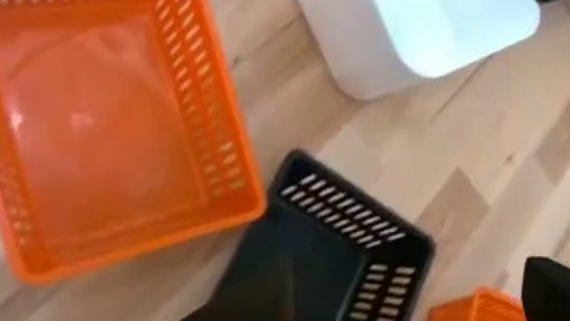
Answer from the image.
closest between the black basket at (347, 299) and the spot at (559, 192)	black basket at (347, 299)
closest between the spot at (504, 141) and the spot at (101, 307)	spot at (101, 307)
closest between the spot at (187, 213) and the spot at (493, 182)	spot at (187, 213)
